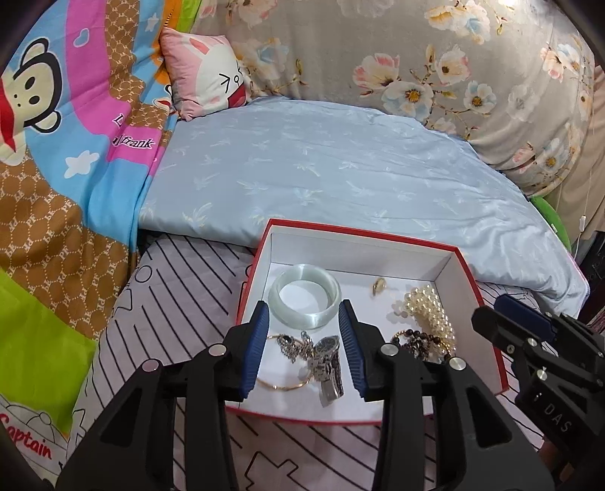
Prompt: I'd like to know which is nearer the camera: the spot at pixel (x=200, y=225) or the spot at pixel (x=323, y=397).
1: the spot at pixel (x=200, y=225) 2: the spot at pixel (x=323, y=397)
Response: 2

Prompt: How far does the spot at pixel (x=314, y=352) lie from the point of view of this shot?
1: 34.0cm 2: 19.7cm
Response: 2

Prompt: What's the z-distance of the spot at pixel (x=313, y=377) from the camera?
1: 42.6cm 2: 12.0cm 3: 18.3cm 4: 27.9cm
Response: 3

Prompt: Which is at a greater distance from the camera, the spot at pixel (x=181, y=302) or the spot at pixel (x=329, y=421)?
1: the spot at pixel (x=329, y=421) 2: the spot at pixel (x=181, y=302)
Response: 2

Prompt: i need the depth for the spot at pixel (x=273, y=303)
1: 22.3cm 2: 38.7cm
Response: 1

